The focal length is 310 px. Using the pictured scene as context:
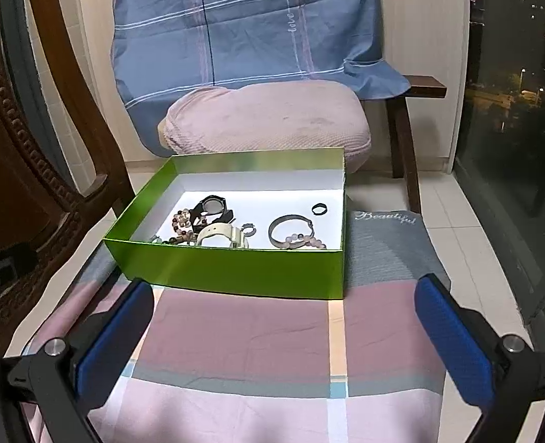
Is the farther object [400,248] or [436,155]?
[436,155]

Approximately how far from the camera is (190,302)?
13.39 inches

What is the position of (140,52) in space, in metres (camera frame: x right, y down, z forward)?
(-0.472, -0.575, 0.910)

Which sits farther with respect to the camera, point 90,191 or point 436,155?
point 436,155

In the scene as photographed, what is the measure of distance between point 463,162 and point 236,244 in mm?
1150

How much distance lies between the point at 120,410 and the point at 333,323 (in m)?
0.231

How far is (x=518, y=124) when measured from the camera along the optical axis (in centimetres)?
69.1

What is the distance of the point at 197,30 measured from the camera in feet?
2.979

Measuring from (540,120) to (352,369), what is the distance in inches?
32.12

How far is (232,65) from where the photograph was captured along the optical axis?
0.948 metres

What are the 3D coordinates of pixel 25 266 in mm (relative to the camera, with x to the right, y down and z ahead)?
(-134, 29, 131)

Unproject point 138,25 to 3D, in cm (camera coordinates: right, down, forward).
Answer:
(-49.2, -67.8, 88.3)

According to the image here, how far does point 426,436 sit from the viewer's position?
0.190 meters

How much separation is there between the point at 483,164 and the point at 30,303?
126.8cm

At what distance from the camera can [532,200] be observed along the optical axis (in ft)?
2.141

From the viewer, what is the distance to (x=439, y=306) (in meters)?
0.091

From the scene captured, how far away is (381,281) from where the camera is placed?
12.60 inches

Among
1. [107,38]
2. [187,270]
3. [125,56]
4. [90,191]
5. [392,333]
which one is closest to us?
[392,333]

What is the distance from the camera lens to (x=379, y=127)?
1.119 metres

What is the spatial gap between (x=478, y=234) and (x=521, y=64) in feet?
1.909

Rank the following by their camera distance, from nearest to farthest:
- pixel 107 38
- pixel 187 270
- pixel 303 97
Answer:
pixel 187 270, pixel 303 97, pixel 107 38

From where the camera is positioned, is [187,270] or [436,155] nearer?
[187,270]

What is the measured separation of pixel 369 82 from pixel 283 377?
0.817m
